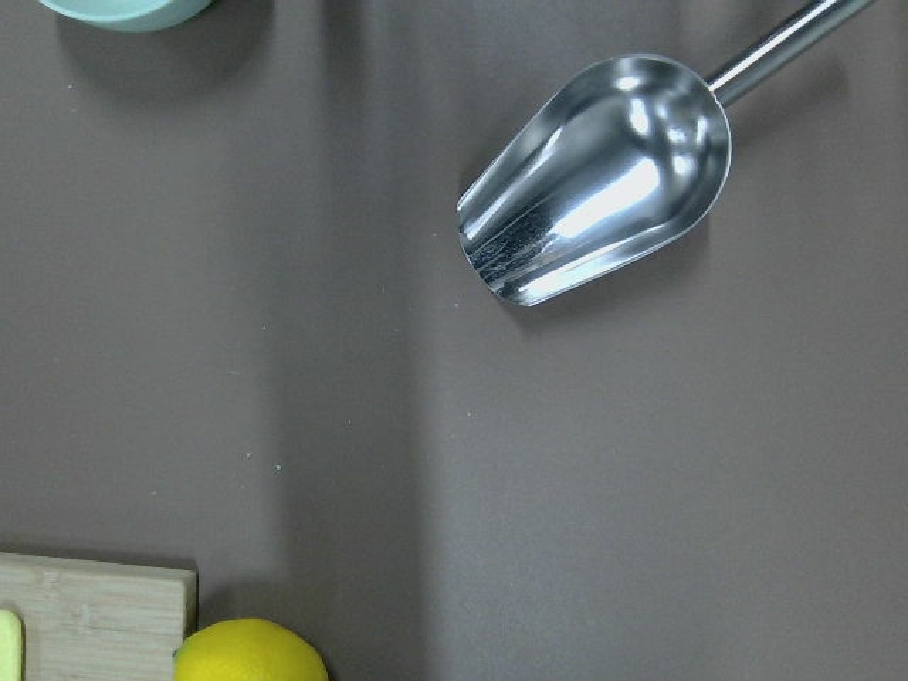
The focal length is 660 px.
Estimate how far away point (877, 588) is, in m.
0.36
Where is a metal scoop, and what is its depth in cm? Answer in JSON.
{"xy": [619, 163], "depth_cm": 34.3}
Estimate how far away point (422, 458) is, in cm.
38.3
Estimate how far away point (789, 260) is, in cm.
36.2
